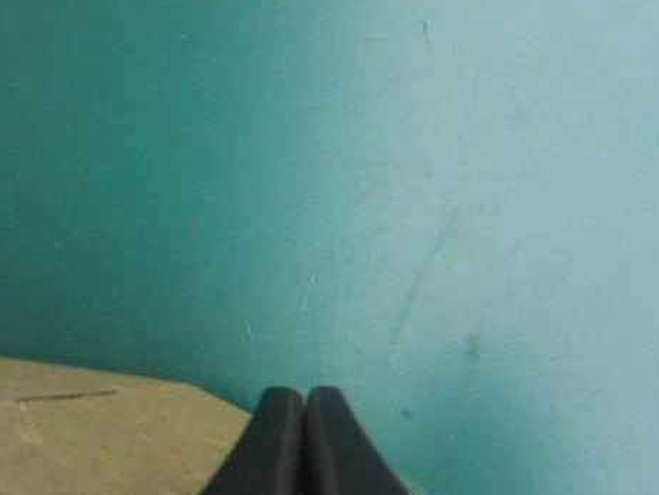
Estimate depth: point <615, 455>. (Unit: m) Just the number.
0.274

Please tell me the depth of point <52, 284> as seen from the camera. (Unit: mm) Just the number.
329

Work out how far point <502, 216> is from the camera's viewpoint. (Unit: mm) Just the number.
299

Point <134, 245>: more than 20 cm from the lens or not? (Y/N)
Y

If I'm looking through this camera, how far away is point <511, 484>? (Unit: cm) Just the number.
27.8

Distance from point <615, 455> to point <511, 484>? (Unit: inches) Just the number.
1.6

